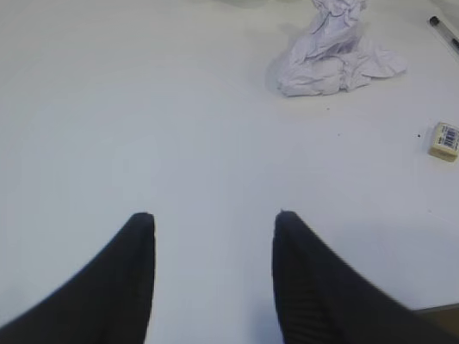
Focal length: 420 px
Depth estimate for the paper seen at (335, 46), please. Use a full sentence.
=> The depth of the paper seen at (335, 46) is 16.4 in.
How far do the fingertips need to slide left or right to match up with the paper seen at (335, 46)? Use a full sentence.
=> The side offset from the fingertips to the paper seen at (335, 46) works out to 4.8 in to the right.
